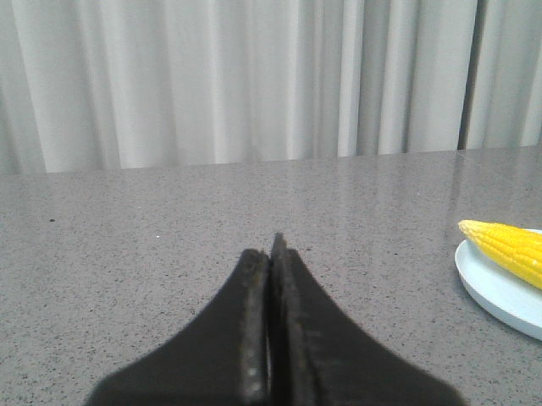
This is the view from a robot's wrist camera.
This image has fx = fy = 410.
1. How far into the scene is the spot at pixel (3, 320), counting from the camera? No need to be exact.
38 cm.
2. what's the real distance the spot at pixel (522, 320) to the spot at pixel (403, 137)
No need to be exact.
55 cm.
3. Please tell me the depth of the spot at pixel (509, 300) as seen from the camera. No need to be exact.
38 cm.
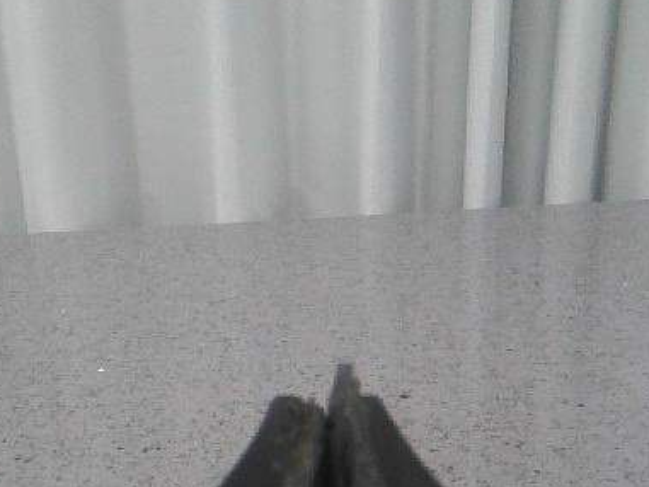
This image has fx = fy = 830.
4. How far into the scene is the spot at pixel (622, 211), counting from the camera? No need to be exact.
79 cm.
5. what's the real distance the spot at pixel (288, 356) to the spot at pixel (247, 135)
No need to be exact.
30 cm.
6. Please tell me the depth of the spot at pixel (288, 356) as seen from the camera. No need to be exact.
53 cm.
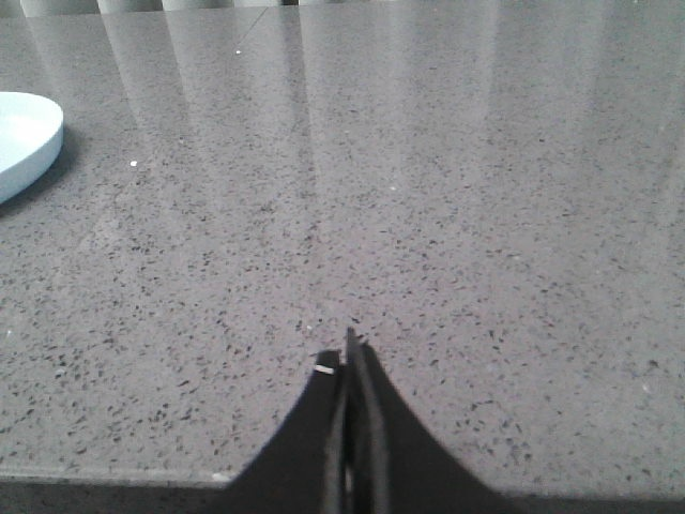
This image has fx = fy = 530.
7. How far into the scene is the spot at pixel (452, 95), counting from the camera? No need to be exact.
39 cm.
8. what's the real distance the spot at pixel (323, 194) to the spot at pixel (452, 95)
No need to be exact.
16 cm.
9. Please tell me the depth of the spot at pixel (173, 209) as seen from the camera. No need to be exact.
27 cm.
